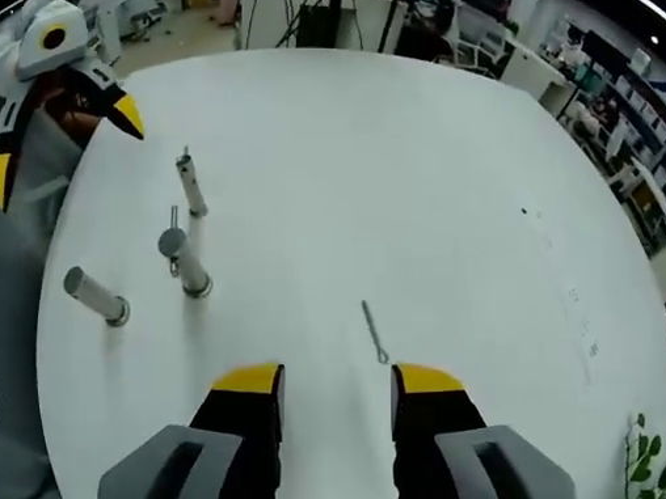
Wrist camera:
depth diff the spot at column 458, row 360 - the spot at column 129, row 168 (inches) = -2
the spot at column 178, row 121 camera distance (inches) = 12
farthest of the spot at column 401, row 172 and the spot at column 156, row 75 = spot at column 156, row 75
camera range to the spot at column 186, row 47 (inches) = 85
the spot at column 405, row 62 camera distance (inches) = 20
